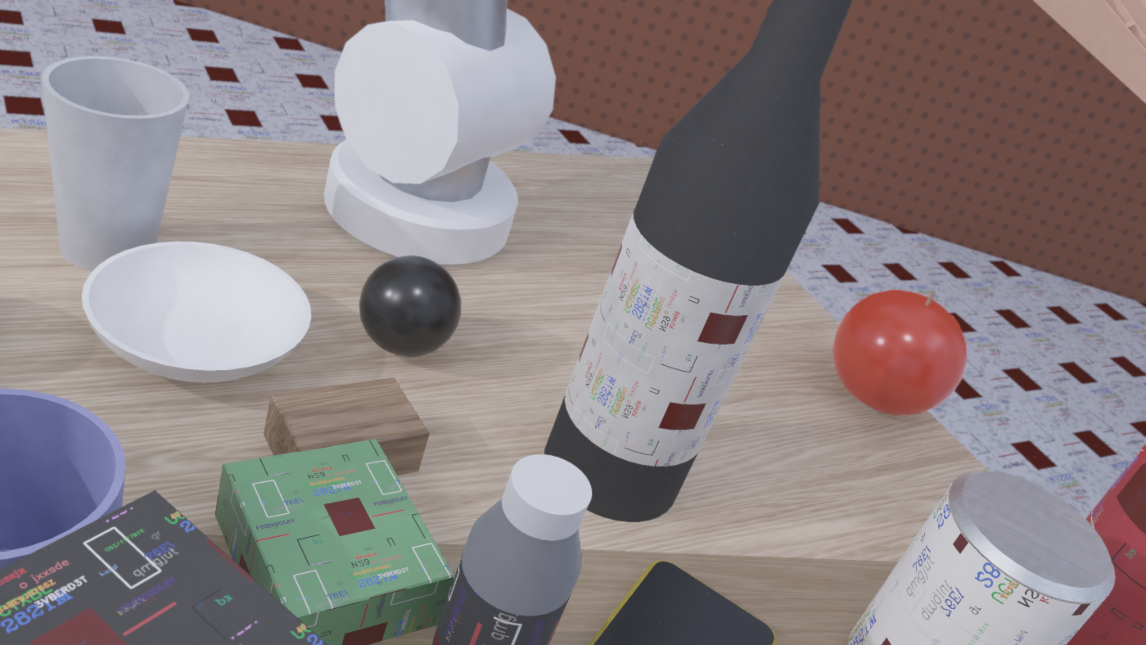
From the camera's point of view, is the box located at [335, 542] more than 30 centimeters away? Reply YES or NO.
YES.
How much more remote from the camera is the bowl located at [196, 310] than pixel [103, 558] in centimetres?
29.2
Which is the far one, the bottle located at [520, 559] or pixel [241, 595]?
bottle located at [520, 559]
Find which of the ball located at [410, 306] and pixel [299, 2] lies farther from the camera.
pixel [299, 2]
